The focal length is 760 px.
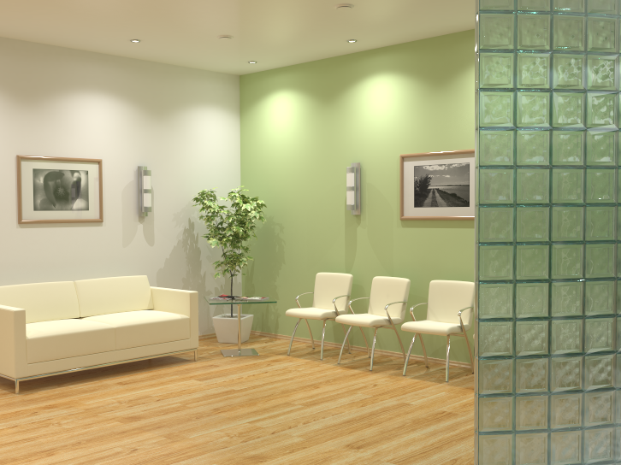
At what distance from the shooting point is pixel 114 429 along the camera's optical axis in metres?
5.44

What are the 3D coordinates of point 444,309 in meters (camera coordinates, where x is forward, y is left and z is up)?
(7.58, -1.32, -0.76)

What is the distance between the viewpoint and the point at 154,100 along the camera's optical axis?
8.82 meters

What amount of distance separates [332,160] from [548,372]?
5.07 metres

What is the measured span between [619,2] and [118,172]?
5782 millimetres

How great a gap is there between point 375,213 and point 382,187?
0.29 meters

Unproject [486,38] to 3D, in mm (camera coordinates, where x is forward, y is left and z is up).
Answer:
(3986, -903, 998)

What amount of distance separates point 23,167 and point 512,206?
17.7 feet

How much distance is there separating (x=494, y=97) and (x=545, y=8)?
1.74 feet

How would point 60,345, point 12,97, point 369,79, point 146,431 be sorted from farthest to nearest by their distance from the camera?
point 369,79 → point 12,97 → point 60,345 → point 146,431

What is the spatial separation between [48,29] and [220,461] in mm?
4601

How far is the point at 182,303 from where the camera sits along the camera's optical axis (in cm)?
800

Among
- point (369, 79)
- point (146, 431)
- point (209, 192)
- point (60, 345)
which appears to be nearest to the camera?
point (146, 431)

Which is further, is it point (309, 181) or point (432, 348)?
point (309, 181)

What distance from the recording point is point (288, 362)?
7911 millimetres

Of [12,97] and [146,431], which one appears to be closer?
[146,431]

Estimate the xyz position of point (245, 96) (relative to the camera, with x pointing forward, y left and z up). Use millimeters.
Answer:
(9747, 833, 1754)

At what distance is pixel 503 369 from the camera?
4044mm

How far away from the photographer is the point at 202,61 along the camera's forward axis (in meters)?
8.89

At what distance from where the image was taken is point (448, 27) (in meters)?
7.48

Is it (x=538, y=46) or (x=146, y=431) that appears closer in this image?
(x=538, y=46)

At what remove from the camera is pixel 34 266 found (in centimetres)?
771

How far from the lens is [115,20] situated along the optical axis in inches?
272
